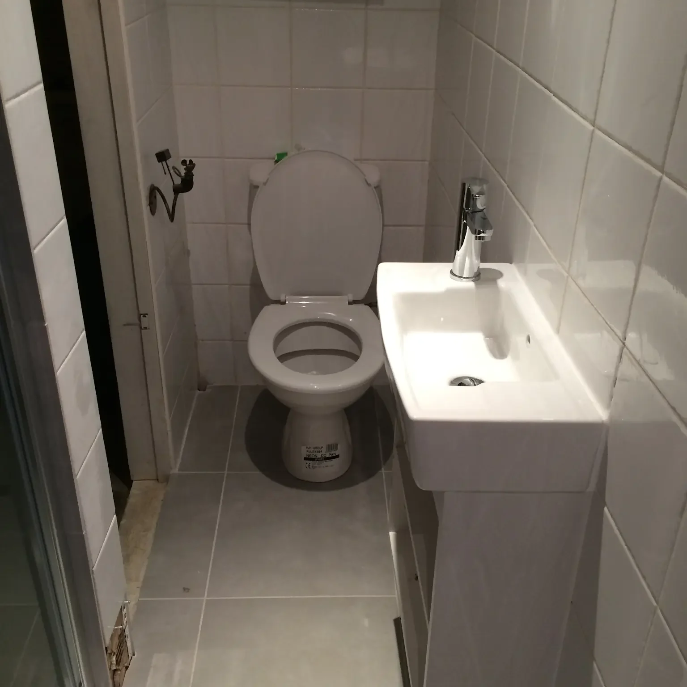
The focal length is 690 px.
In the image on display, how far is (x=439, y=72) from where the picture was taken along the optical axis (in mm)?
1968

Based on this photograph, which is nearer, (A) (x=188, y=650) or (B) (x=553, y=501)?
(B) (x=553, y=501)

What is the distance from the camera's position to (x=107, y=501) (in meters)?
1.25

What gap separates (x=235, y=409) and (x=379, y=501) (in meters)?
0.65

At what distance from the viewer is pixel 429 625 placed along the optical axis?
1.05 m

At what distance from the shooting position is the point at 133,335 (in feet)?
6.01

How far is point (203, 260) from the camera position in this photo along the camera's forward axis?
7.38 ft

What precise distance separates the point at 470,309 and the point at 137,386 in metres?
1.05

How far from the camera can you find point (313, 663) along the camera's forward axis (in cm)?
152

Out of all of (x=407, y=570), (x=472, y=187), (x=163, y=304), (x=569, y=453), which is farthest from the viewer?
(x=163, y=304)

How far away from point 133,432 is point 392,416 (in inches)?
32.9

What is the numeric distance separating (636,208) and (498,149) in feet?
2.00

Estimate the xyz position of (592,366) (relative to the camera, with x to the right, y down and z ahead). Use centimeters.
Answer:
(33, 3, 91)

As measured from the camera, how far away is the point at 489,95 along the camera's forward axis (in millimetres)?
1415

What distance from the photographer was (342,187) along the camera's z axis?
78.2 inches

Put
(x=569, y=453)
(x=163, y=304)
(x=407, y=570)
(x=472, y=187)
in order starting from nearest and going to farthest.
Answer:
(x=569, y=453) → (x=472, y=187) → (x=407, y=570) → (x=163, y=304)

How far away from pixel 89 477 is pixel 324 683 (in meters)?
0.72

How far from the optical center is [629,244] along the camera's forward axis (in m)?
0.80

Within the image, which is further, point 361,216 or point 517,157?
point 361,216

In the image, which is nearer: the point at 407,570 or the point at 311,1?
the point at 407,570

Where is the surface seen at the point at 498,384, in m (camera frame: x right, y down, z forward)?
(0.21, 0.06, 0.94)

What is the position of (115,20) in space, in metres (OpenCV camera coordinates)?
(-0.50, -0.71, 1.50)

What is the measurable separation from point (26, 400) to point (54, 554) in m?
0.29
